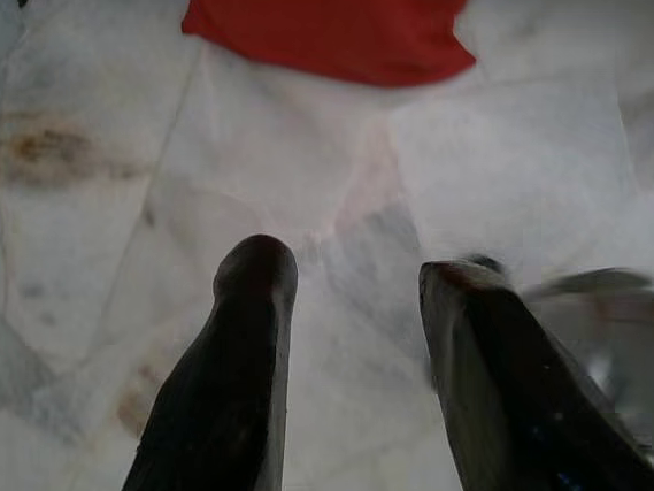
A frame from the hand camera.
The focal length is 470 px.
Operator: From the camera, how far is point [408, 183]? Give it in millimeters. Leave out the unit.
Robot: 625
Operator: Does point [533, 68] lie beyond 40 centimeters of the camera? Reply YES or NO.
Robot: YES.
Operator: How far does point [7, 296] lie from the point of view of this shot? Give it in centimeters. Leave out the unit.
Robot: 72.6
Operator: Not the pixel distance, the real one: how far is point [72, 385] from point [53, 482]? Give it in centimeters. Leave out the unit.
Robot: 17.7
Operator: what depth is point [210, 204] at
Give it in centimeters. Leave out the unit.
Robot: 66.4
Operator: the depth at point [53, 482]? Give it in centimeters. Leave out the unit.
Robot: 75.7
